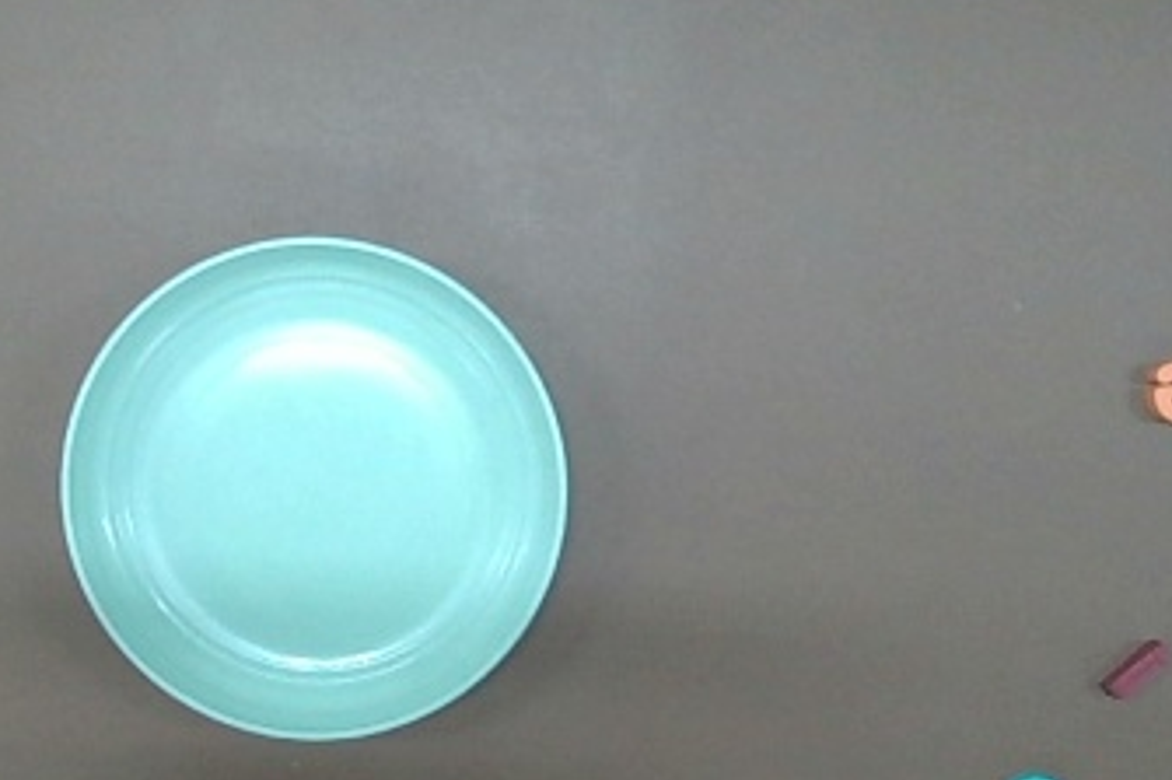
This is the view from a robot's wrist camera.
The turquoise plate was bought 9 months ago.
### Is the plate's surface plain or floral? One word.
Plain

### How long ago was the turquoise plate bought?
9 months ago

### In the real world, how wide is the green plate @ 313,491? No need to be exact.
0.20 m

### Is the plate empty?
Yes, it's empty.

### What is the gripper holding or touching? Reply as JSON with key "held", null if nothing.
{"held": null}

